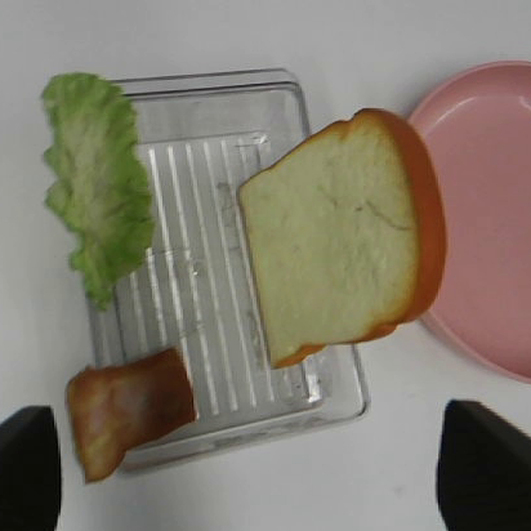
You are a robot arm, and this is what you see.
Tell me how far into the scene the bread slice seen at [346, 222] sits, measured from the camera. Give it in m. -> 0.293 meters.
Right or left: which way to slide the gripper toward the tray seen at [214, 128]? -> Left.
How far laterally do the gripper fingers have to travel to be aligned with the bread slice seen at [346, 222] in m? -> Right: 0.048 meters.
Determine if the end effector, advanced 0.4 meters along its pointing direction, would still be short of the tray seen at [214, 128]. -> Nope.
